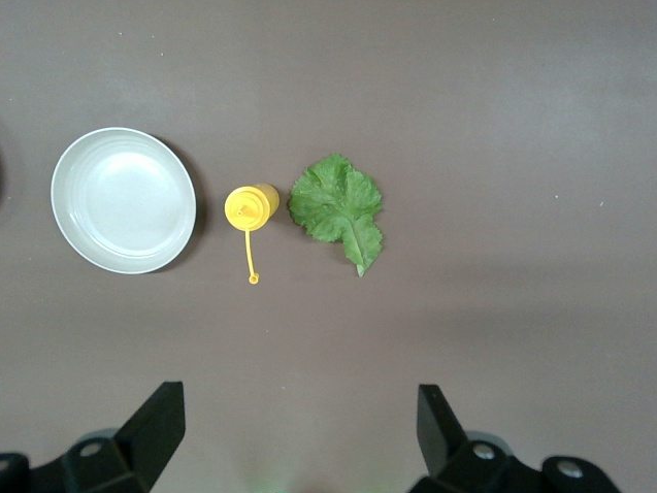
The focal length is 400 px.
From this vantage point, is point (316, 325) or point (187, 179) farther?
point (316, 325)

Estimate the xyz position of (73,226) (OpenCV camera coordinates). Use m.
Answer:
(-0.356, -0.028, 0.555)

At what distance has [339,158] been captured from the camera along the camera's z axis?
540 mm

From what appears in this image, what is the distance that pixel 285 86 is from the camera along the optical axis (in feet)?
1.743

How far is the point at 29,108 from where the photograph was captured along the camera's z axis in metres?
0.543

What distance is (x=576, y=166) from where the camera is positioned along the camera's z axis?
0.544m

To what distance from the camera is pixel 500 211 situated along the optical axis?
0.557m

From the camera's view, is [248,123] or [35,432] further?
[35,432]

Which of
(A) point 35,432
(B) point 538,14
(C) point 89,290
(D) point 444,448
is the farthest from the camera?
(A) point 35,432

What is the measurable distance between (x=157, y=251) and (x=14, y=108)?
0.884 feet

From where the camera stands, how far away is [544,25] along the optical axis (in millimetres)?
510

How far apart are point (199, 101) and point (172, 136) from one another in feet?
0.199

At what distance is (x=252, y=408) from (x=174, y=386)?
52.8 centimetres

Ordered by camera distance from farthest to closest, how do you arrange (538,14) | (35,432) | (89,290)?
(35,432) > (89,290) > (538,14)

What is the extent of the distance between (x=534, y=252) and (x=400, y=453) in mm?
376

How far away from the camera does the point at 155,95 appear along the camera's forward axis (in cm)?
53.6

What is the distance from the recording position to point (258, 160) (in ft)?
1.808

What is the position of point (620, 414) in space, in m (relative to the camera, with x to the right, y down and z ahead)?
(0.455, 0.262, 0.614)

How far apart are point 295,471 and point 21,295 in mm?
505

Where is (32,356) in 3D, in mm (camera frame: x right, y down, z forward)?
(-458, 170, 613)

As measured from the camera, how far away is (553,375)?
0.603m

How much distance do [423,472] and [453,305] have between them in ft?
0.942
